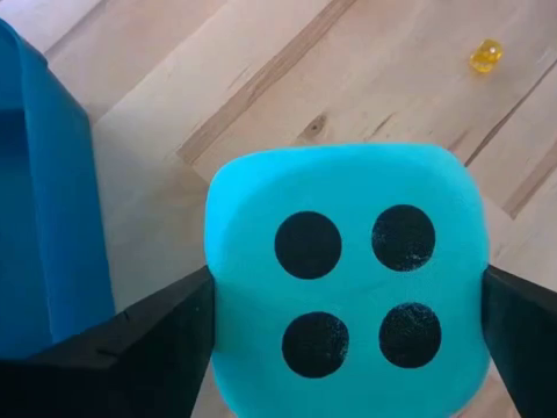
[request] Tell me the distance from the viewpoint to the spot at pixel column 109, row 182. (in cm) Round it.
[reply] 22 centimeters.
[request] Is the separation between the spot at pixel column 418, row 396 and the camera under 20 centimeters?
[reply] Yes.
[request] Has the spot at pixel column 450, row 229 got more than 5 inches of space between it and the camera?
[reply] No.
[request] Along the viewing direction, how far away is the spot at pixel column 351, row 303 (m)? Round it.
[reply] 0.10 meters.
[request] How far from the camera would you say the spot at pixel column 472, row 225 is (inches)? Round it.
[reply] 4 inches.
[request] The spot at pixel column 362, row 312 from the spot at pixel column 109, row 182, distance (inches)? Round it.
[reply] 7 inches.
